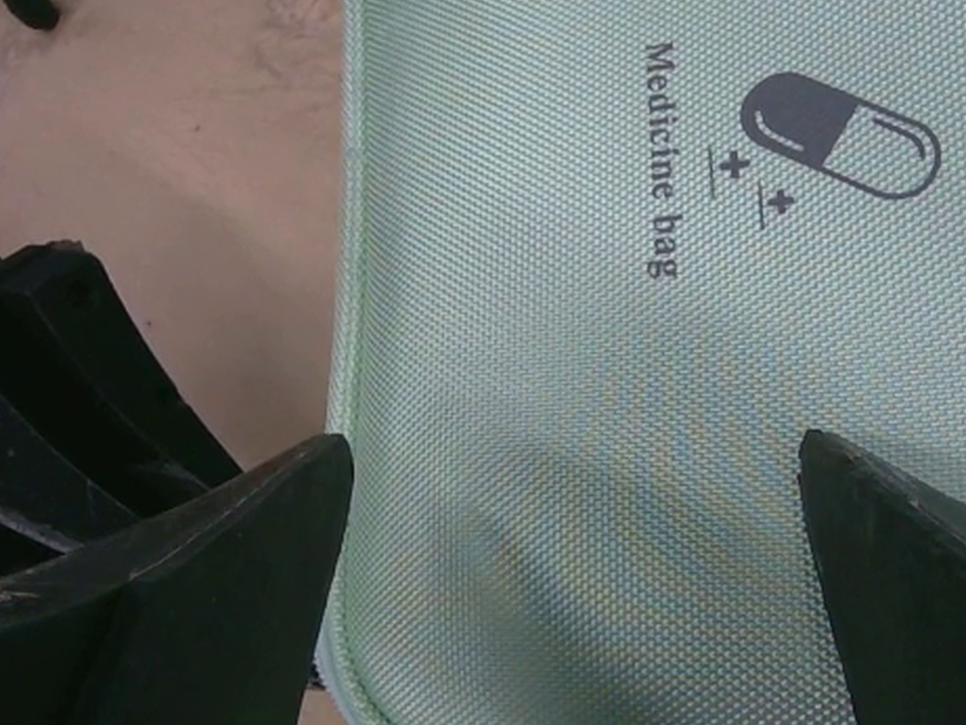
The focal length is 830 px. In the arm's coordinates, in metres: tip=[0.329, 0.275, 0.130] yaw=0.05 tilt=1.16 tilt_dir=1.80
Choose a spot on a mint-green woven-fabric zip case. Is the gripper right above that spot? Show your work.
Mint-green woven-fabric zip case: pixel (755, 141)
Spot straight below the gripper: (594, 459)
Offset right in the image ≈ 0.034 m
Offset up in the image ≈ 0.061 m
Image right, in the arm's axes = (cos(yaw), sin(yaw)) = (cos(0.05), sin(0.05)) = (0.999, 0.050)
Image up, in the arm's axes = (-sin(yaw), cos(yaw)) = (-0.050, 0.999)
Move = offset right × image right + offset up × image up = 0.034 × (0.999, 0.050) + 0.061 × (-0.050, 0.999) = (0.031, 0.063) m
Target = tip + move = (0.329, 0.275) + (0.031, 0.063) = (0.360, 0.338) m
Distance to move = √(0.031² + 0.063²) = 0.070 m
Lined up (within 0.02 m)? 0.070 ≥ 0.02, so no
